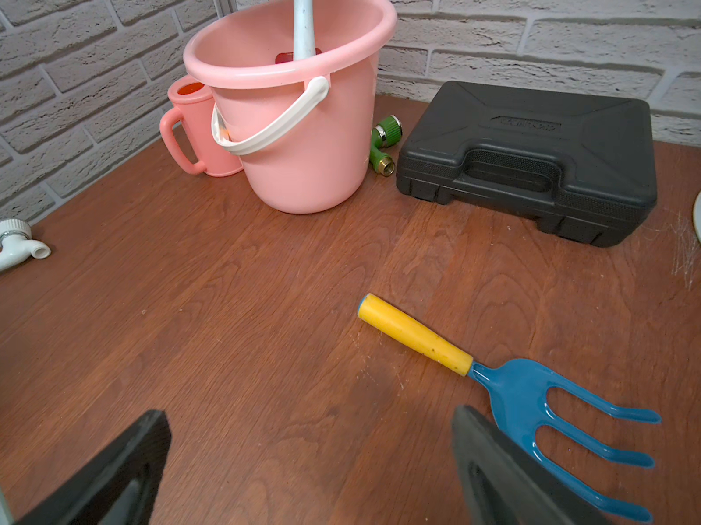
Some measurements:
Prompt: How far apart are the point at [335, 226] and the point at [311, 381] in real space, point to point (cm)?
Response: 18.4 cm.

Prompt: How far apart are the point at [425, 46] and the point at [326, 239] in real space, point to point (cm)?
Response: 39.2 cm.

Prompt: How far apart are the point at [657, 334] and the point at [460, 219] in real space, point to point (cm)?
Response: 18.7 cm.

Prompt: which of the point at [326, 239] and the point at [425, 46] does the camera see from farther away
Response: The point at [425, 46].

